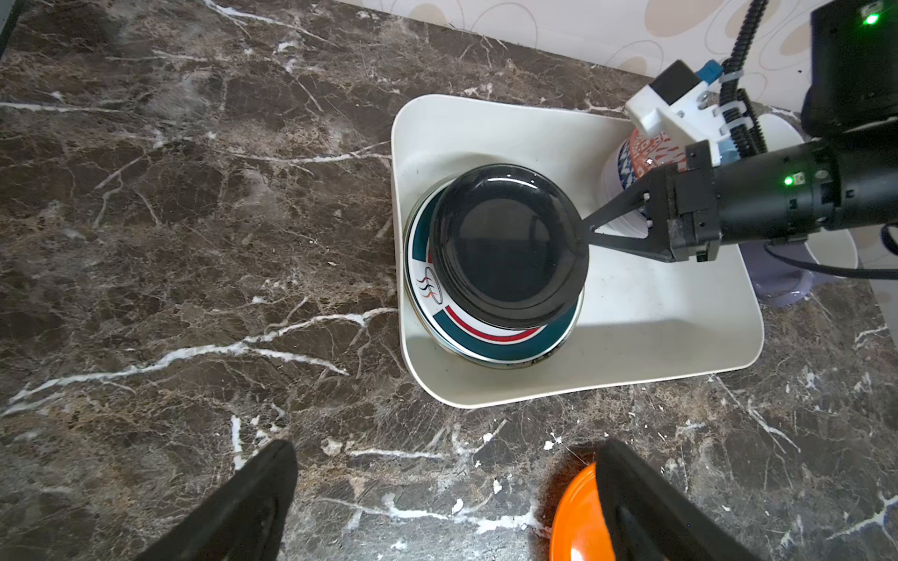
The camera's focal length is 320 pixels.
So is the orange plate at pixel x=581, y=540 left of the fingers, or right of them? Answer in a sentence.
Measured against the claw, the orange plate at pixel x=581, y=540 lies right.
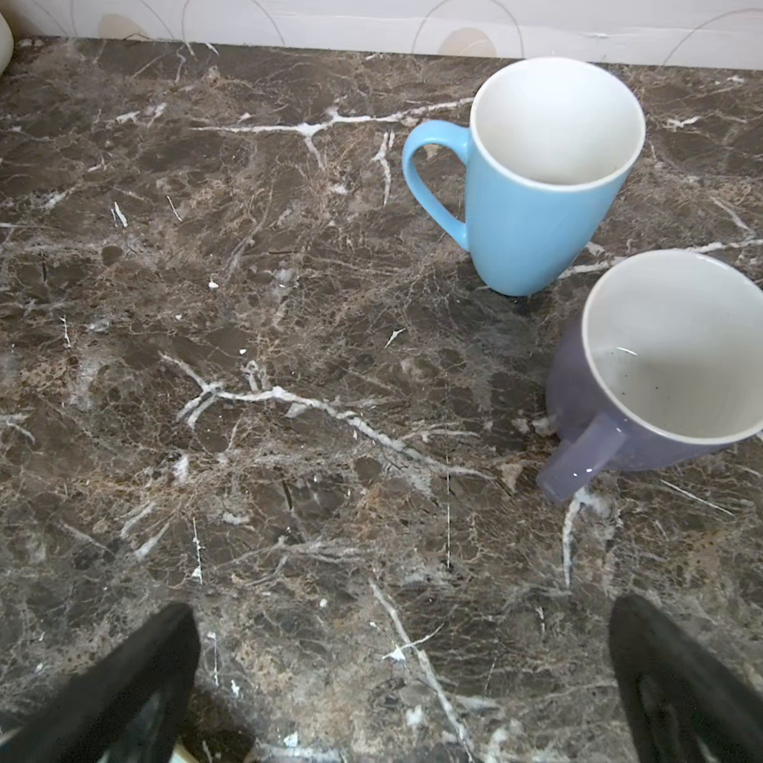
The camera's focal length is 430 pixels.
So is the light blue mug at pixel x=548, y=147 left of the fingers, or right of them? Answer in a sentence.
Measured against the claw, the light blue mug at pixel x=548, y=147 lies right.
